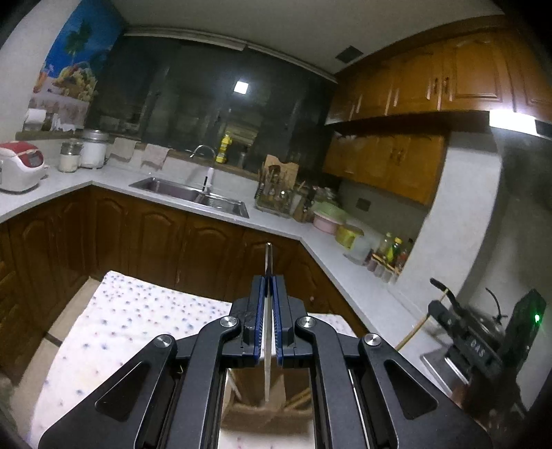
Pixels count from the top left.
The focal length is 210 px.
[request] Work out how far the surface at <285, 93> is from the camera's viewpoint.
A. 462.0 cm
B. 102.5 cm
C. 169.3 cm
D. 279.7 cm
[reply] C.
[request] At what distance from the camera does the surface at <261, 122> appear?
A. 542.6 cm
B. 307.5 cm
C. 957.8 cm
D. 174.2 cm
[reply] D.
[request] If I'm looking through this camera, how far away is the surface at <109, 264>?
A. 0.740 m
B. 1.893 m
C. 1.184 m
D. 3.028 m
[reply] C.
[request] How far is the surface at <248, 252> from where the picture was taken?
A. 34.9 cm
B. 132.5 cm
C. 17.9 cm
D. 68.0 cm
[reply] B.
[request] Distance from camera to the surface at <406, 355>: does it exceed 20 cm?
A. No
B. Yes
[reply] B.
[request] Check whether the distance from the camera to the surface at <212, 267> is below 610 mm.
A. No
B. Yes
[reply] A.
